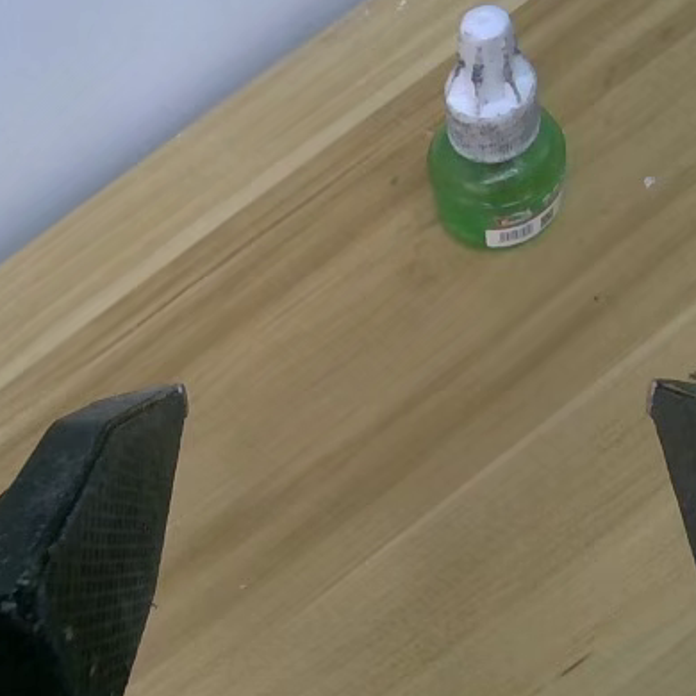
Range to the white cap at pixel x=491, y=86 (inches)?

7.6 inches

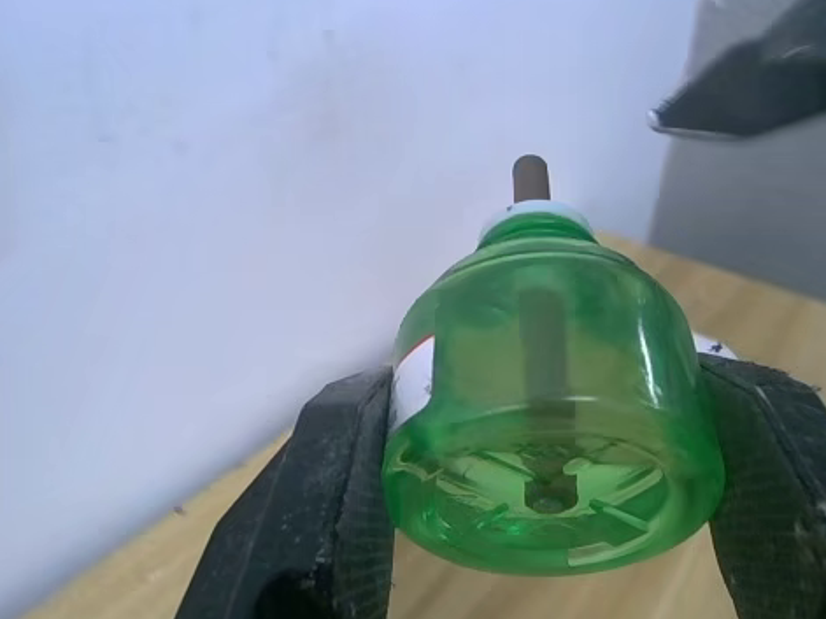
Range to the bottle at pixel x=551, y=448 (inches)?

3.0 inches

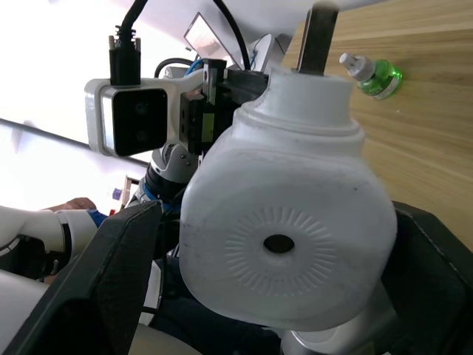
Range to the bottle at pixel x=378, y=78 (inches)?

13.5 inches

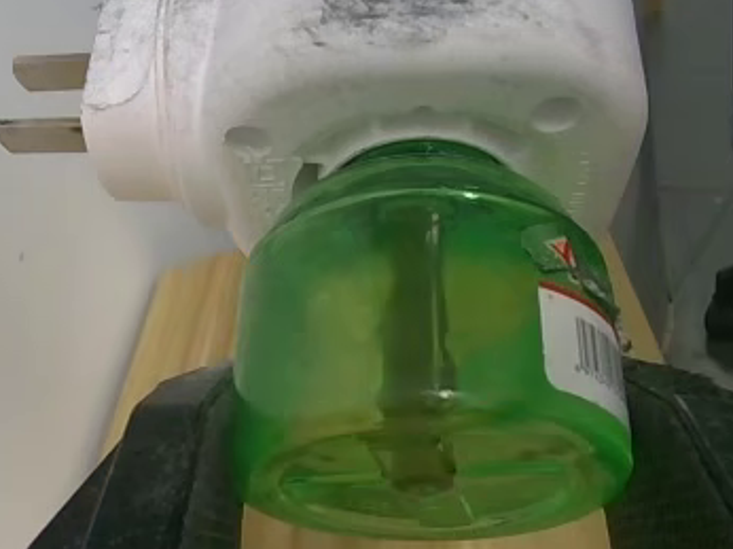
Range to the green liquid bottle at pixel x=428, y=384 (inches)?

2.9 inches

